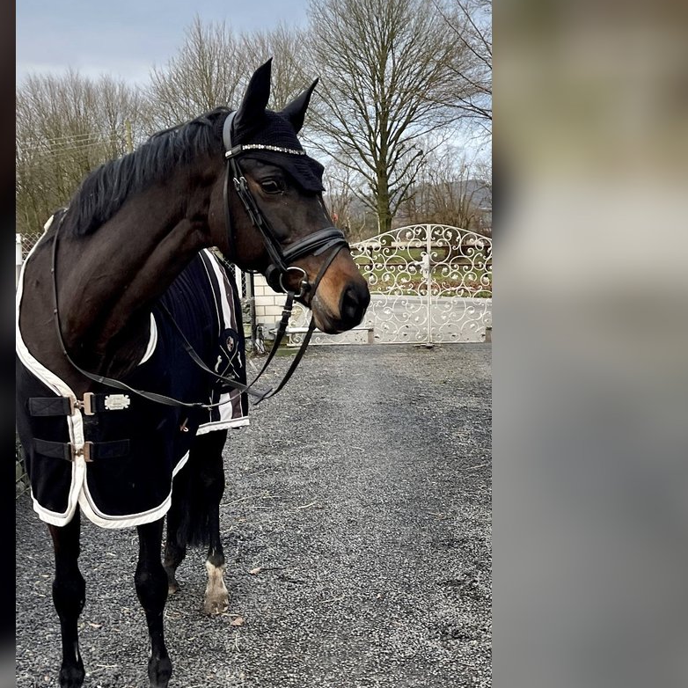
(1) Quick check: how far is the dark bay horse @ (117, 334) from the navy horse blanket @ (131, 417)?
Solution: Roughly 0.27 m in a straight line.
(2) the navy horse blanket, width
Solution: My estimate is 0.75 m.
